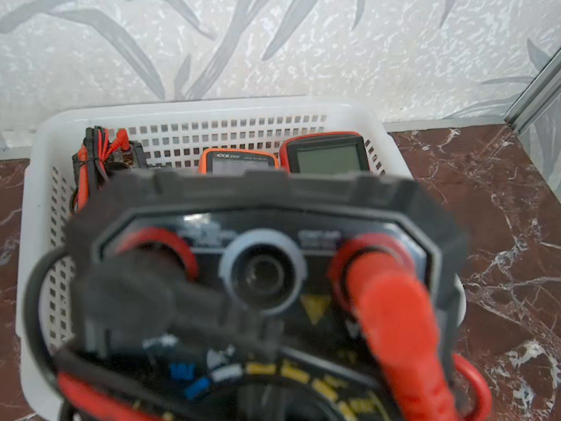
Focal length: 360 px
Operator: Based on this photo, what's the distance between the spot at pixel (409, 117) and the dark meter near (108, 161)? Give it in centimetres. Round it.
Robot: about 49 centimetres
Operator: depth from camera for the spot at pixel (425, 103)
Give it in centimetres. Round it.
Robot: about 63 centimetres
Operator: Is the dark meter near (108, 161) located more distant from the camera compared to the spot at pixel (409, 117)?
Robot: nope
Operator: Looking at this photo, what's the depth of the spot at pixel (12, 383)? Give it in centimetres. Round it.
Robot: about 30 centimetres
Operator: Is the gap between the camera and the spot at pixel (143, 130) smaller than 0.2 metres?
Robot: nope
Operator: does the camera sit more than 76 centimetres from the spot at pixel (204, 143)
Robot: nope
